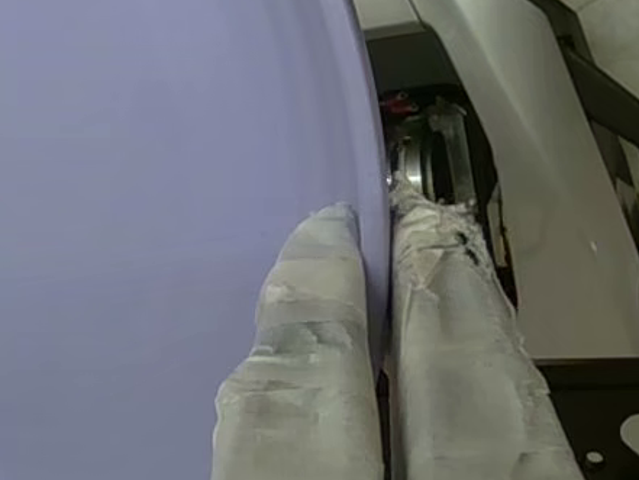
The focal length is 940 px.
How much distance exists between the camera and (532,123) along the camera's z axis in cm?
83.1

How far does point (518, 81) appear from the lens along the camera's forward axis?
0.825 metres

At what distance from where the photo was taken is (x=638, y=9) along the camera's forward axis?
0.981 metres

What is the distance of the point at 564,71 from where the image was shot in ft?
2.688

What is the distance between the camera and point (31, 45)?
163mm

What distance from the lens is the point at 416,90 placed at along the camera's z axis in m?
0.825

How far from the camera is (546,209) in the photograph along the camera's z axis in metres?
0.836

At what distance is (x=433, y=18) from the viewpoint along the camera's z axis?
830 millimetres

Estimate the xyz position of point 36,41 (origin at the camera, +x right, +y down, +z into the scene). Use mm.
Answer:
(-49, -34, 162)

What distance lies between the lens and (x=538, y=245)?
0.842 m
